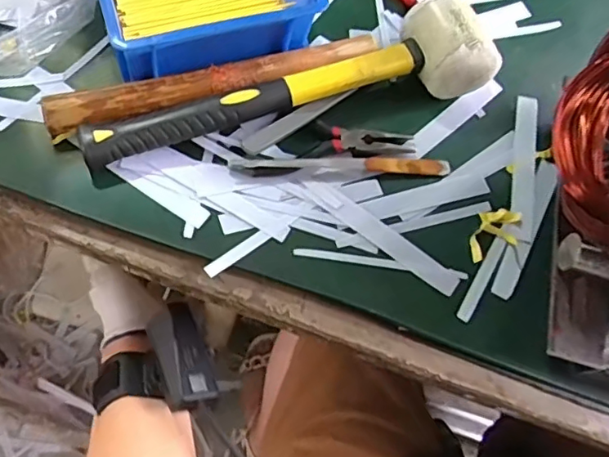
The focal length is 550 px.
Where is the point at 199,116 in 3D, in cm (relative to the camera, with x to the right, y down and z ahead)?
(-6.8, -7.2, 34.4)

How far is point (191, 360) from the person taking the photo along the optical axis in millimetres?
369

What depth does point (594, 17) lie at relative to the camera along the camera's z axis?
457 millimetres

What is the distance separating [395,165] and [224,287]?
0.464 ft

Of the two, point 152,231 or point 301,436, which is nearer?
point 152,231

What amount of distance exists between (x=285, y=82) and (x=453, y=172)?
0.129 m

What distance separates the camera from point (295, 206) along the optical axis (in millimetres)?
361

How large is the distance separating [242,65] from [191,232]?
120 millimetres

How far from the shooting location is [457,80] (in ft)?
1.265

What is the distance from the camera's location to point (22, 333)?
0.922 m

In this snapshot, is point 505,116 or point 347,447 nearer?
point 505,116

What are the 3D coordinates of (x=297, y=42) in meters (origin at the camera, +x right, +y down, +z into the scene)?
(-0.007, -0.131, 0.384)

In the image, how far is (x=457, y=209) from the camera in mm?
384

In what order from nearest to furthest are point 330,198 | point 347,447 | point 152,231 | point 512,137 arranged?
1. point 152,231
2. point 330,198
3. point 512,137
4. point 347,447

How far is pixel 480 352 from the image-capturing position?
0.350 metres

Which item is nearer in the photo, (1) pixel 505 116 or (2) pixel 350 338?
(2) pixel 350 338

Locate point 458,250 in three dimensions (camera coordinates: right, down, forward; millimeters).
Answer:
(97, 13, 377)

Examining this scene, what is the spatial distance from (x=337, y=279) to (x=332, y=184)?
65 millimetres

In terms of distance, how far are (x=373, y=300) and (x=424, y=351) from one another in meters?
0.044

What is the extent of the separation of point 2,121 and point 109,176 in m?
0.085

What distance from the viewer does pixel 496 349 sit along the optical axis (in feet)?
1.161

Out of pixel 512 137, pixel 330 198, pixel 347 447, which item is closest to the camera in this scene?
pixel 330 198

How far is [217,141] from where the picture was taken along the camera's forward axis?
36.7 cm
